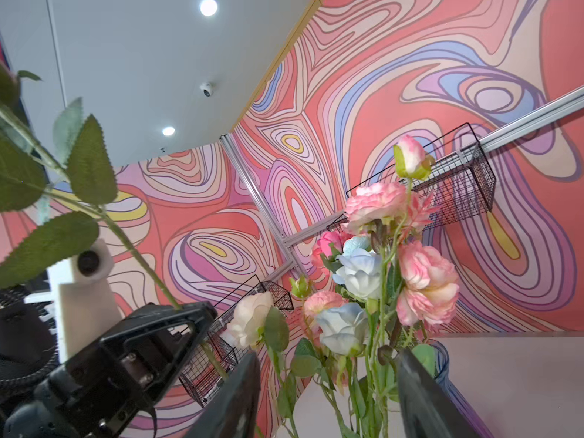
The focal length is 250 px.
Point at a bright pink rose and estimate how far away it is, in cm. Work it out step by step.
Location: (378, 201)
Edges: (346, 214), (406, 191)
Size in pixels = √((406 − 346)² + (214 − 191)²) = 64 px
Physical size ≈ 5.7 cm
Depth = focal length × physical size ÷ size in pixels = 250 × 5.7 ÷ 64 = 22.3 cm
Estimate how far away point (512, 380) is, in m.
0.539
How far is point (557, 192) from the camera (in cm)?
51.1
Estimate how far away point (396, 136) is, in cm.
66.7
